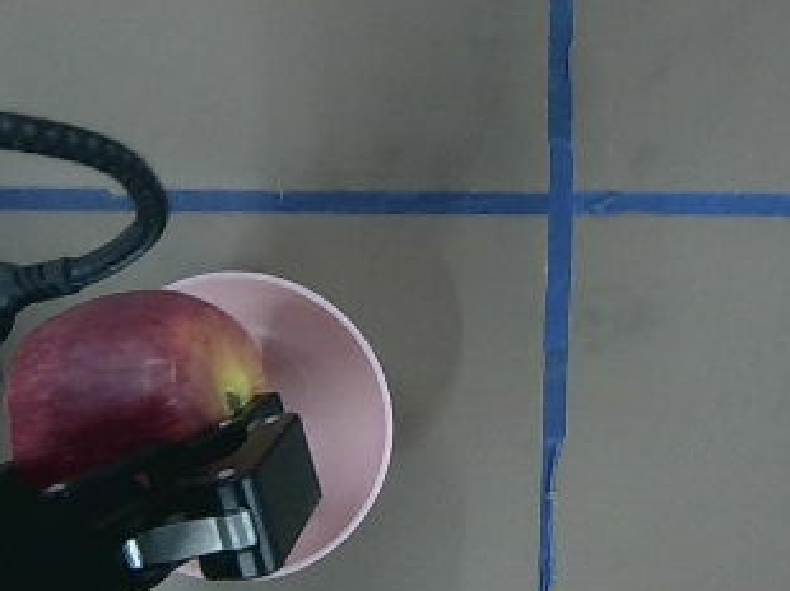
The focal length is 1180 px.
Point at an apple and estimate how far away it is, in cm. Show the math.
Pixel: (143, 368)
Edge pixels: (9, 414), (245, 332)
Apparent span = √((245 − 9)² + (414 − 332)²) = 250 px
Real span ≈ 7.6 cm
Distance from the camera = focal length × real span ÷ apparent span = 1180 × 7.6 ÷ 250 = 35.9 cm
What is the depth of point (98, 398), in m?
0.346
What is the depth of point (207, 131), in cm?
48.7
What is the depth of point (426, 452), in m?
0.502
